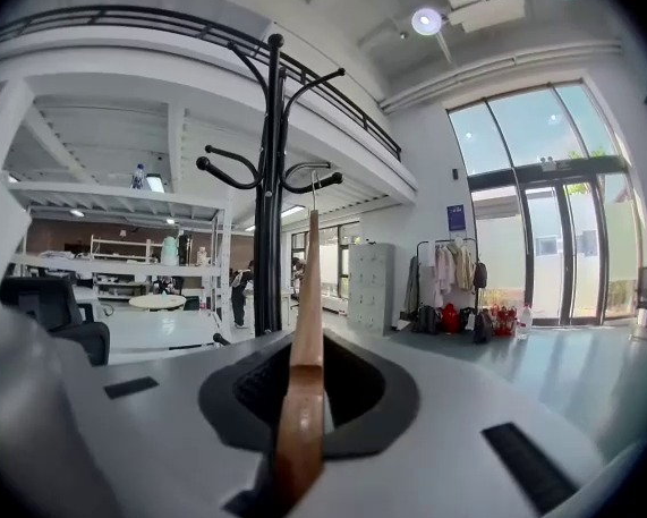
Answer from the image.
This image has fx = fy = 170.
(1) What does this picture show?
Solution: It shows a bright, high-ceilinged indoor space with a black coat stand and a wooden object held up close to the camera, with shelves, lockers and tall windows behind.
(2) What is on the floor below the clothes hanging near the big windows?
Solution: Several bags are on the floor below the hanging clothes.
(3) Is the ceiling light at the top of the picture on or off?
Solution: The ceiling light is on.
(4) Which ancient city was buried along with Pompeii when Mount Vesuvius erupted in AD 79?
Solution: Herculaneum
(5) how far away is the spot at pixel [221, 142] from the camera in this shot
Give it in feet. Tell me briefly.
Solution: Looks like 5.5 ft.
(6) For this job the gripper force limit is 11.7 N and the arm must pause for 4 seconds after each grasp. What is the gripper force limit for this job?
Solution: The gripper force limit is 11.7 N.
